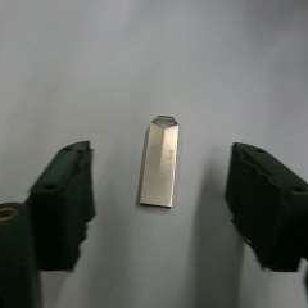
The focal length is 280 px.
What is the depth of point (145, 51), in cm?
13.8
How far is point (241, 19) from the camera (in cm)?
14.4
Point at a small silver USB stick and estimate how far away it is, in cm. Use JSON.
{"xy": [158, 164], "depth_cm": 11.4}
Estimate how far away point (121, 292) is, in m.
0.098
